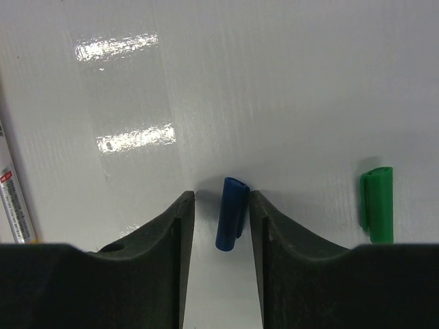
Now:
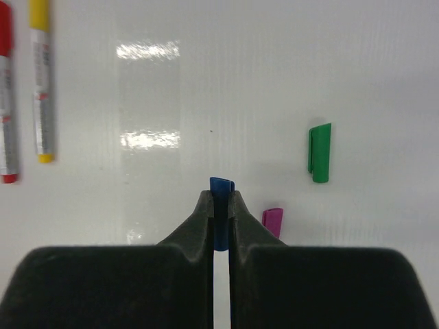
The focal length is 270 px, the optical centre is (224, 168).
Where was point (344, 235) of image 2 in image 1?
hidden
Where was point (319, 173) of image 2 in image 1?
[382, 235]
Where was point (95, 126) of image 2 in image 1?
[78, 204]
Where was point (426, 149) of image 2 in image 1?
out of view
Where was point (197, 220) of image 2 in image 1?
on the gripper
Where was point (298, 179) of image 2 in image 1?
[350, 240]
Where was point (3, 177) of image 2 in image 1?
out of view
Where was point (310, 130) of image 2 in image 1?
[362, 176]
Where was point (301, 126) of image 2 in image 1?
[348, 173]
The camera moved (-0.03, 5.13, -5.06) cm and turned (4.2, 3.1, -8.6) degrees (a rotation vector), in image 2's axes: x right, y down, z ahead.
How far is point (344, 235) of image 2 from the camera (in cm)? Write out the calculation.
Same point in image 1: hidden, so can't triangulate
Estimated depth ≈ 19.8 cm
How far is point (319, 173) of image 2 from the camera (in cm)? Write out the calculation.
Same point in image 1: (382, 235)
Lens distortion: small
With the camera's turn undone = (382, 235) rotated by (-4.2, -3.1, 8.6) degrees = (353, 276)
Shift in y = 276 - 173 = 103 px
Pixels from centre = 276 - 168 = 108 px
Depth = (focal length · move down - pixels from centre · move ahead) / shift = (270 · 5.13 - 108 · (-5.06)) / 103 = (1385.1 - (-546.48)) / 103 = 1931.58 / 103 = 18.8 cm
